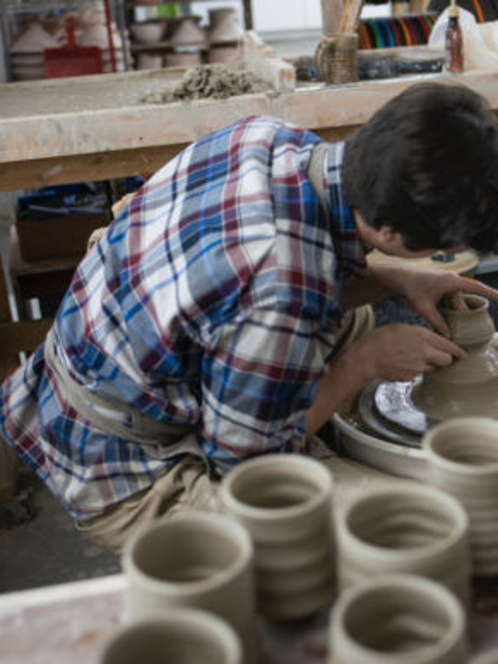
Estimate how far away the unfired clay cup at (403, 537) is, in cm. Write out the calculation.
Endpoints: (336, 545), (470, 546)
Actual size: about 16.2 cm
Size in the image = sqrt((470 - 336)^2 + (546 - 545)^2) = 134 px
Focal length: about 900 px
Depth = focal length * actual size / size in the image = 900 * 16.2 / 134 = 108.8 cm
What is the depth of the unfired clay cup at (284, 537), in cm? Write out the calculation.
Endpoints: (279, 454), (279, 621)
Actual size: about 20.0 cm
Size in the image = 621 - 454 = 167 px
Depth = focal length * actual size / size in the image = 900 * 20.0 / 167 = 107.8 cm
